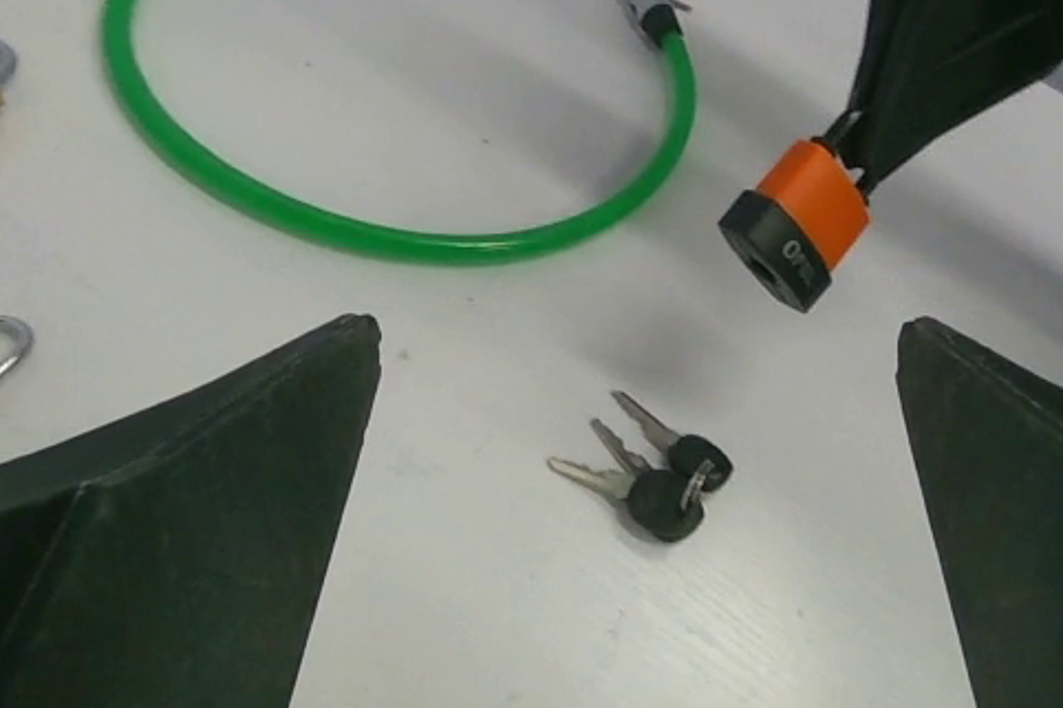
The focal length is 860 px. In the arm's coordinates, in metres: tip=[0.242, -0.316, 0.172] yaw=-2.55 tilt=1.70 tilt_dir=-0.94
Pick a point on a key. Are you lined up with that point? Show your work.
Key: at (686, 453)
Where the gripper would land if lowered vertically: (486, 671)
Offset right in the picture ≈ 0.060 m
Offset up in the picture ≈ 0.077 m
Picture right, in the arm's axes = (cos(yaw), sin(yaw)) = (cos(-2.55), sin(-2.55)) = (-0.830, -0.558)
Picture up, in the arm's axes = (-sin(yaw), cos(yaw)) = (0.558, -0.830)
Move = offset right × picture right + offset up × picture up = 0.060 × (-0.830, -0.558) + 0.077 × (0.558, -0.830) = (-0.007, -0.097) m
Target = tip + move = (0.242, -0.316) + (-0.007, -0.097) = (0.235, -0.413) m
Distance to move = √((-0.007)² + (-0.097)²) = 0.097 m
Lined up (within 0.02 m)? 0.097 ≥ 0.02, so no
